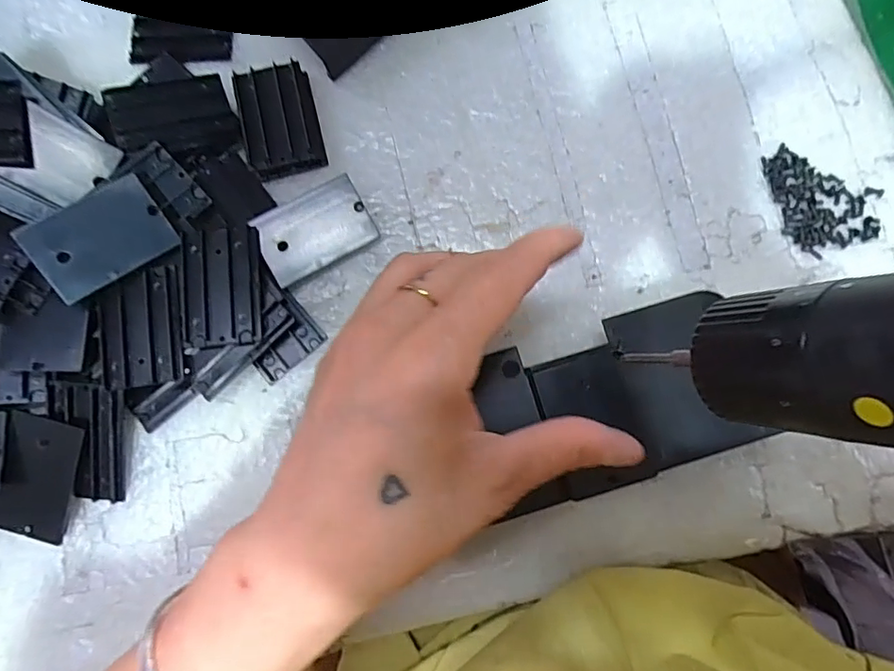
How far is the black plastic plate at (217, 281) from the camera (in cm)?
25.6
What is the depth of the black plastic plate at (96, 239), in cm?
24.4
